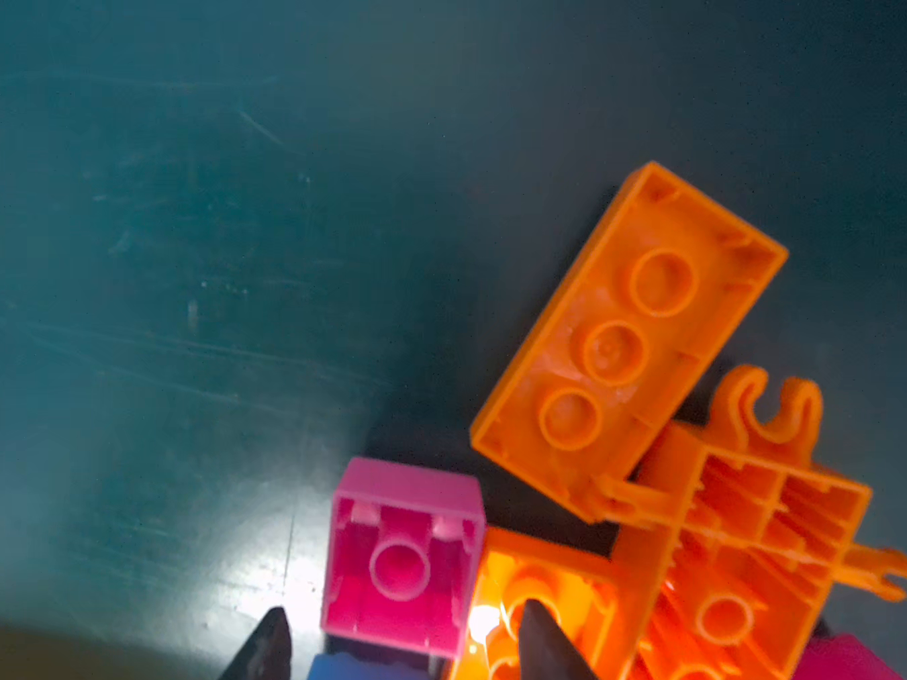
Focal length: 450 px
the orange brick at x=671, y=272 real width (inches) = 1.4
